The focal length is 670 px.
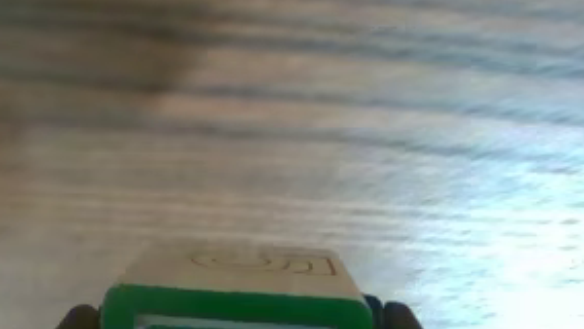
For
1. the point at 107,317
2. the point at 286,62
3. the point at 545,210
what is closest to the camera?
the point at 107,317

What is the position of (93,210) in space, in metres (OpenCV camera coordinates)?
(-0.043, 0.010, 0.142)

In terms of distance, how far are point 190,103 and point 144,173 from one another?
0.019m

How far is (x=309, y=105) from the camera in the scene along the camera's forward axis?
135 mm

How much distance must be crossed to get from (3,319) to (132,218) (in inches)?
1.69

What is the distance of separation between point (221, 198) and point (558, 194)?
0.071 m

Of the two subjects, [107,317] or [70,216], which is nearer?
[107,317]

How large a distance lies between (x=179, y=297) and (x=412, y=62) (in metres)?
0.075

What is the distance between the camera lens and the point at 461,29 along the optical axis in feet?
0.428

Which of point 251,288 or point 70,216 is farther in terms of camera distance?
point 70,216

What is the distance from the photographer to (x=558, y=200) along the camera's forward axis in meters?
0.150

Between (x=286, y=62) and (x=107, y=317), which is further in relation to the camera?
(x=286, y=62)

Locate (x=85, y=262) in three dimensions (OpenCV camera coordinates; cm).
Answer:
(-4.7, 2.2, 14.8)

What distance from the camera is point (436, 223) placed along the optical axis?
5.91 inches

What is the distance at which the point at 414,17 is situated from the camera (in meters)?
0.128

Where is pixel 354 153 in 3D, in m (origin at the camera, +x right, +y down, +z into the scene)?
(0.012, -0.003, 0.141)

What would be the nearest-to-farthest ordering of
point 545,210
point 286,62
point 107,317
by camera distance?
point 107,317
point 286,62
point 545,210

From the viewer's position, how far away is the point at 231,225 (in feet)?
0.480

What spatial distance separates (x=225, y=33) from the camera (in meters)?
0.126

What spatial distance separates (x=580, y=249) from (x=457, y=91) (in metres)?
0.048

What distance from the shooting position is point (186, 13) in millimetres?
124

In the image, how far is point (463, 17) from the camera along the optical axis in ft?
0.424
